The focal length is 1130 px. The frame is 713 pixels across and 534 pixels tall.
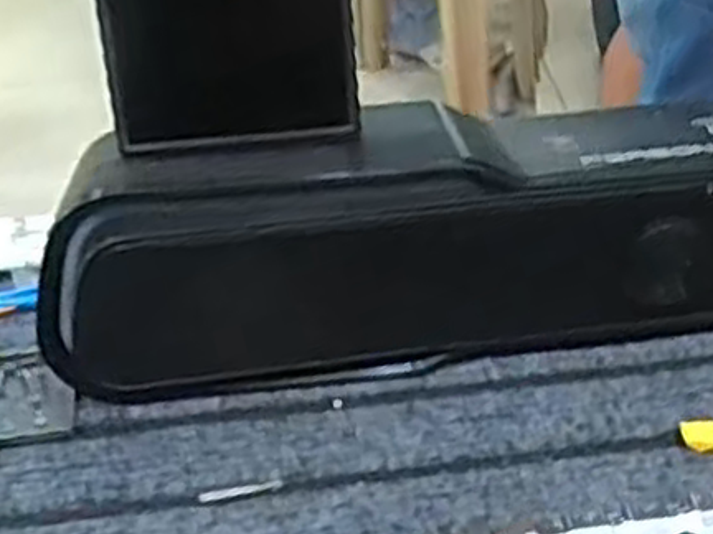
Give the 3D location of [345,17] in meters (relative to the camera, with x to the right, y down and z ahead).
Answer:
(-0.003, -0.083, 0.375)

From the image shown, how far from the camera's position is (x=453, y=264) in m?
0.411

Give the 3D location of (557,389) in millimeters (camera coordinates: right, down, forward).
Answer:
(73, 45, 409)

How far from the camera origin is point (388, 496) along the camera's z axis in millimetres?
375

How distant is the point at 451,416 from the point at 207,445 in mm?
86

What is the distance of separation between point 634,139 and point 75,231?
7.74 inches

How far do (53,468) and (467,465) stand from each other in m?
0.140

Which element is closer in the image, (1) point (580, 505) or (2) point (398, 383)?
(1) point (580, 505)

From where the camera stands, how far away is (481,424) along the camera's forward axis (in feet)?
1.304

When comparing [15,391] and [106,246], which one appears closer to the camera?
[106,246]

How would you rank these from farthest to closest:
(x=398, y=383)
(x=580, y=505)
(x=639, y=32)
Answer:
(x=639, y=32) > (x=398, y=383) > (x=580, y=505)

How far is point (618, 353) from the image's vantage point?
42.1 cm

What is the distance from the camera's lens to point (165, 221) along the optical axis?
380 millimetres

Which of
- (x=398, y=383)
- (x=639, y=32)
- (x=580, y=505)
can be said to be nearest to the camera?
(x=580, y=505)

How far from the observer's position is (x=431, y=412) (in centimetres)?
40.2

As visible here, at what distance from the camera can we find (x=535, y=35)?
1.987 meters

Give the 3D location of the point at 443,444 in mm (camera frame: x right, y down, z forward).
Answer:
(30, 61, 391)

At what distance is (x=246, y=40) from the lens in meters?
0.379

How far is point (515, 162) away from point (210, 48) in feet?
0.364

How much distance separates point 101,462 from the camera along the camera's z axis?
1.284 ft

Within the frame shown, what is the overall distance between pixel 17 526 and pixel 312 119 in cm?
16.4

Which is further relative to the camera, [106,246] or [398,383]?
[398,383]

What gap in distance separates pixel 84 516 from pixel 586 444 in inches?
6.70
